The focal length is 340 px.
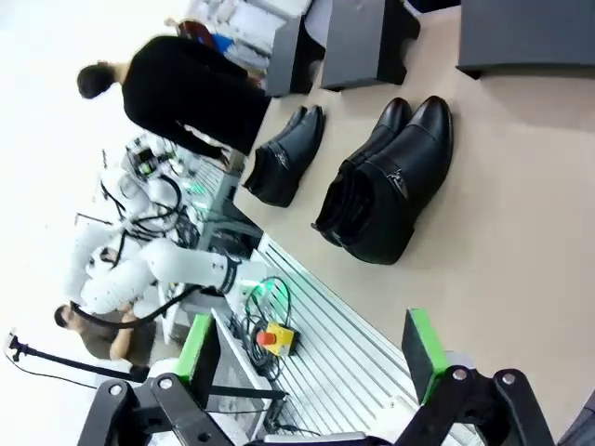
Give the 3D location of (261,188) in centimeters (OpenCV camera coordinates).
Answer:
(-9.0, -10.4, 82.4)

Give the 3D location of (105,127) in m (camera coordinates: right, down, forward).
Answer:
(-2.294, -1.219, 3.421)

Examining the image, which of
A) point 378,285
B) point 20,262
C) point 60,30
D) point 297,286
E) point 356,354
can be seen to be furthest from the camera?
point 20,262

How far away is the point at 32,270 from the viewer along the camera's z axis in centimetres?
330.9

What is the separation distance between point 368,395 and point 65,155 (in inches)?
162.64

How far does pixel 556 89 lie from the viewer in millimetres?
308

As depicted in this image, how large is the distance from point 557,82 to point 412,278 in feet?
1.128

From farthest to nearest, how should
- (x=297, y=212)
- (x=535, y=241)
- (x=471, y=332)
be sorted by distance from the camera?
1. (x=297, y=212)
2. (x=471, y=332)
3. (x=535, y=241)

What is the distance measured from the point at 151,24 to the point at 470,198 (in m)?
4.382

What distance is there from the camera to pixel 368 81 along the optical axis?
596 millimetres

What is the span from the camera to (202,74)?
1294 mm

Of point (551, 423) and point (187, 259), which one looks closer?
point (551, 423)

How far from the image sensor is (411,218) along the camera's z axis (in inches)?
18.18

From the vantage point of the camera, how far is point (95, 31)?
3053mm

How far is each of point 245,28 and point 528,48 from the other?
14.002ft

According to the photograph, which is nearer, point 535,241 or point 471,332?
point 535,241

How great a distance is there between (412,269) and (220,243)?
2.207m

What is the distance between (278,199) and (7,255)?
432.9 centimetres

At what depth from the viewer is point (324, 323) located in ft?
2.667

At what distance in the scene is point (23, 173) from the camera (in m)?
3.053

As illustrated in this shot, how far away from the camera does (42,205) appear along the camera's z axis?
325.1cm

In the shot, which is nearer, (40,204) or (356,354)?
(356,354)

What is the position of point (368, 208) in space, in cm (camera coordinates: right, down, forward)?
(9.6, -2.9, 45.1)
